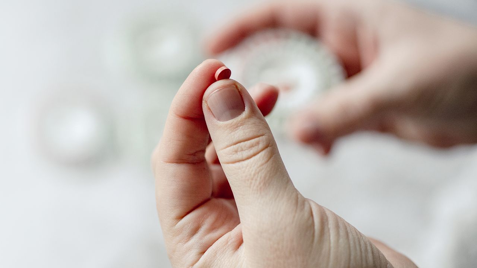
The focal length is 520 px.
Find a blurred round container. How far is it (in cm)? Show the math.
Pixel: (284, 67)
Edge pixels: (221, 55), (342, 80)
Apparent size = sqrt((342 - 221)^2 + (80 - 55)^2) = 124 px
Actual size: about 7.0 cm
Depth = focal length * actual size / apparent size = 520 * 7.0 / 124 = 29.4 cm
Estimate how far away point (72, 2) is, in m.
0.336
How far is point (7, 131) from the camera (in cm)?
32.1
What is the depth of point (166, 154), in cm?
17.5
